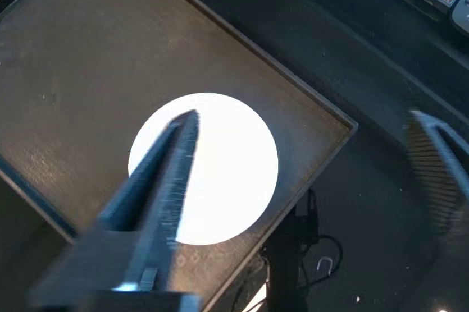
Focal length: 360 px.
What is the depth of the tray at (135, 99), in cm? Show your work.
True size: about 24.6 cm
Endpoints: (42, 214), (210, 10)
Size in pixels = sqrt((210 - 42)^2 + (214 - 10)^2) = 264 px
Depth = focal length * true size / size in pixels = 360 * 24.6 / 264 = 33.5 cm
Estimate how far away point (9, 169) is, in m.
0.34
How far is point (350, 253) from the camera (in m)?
0.33
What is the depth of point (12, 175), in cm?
33.0
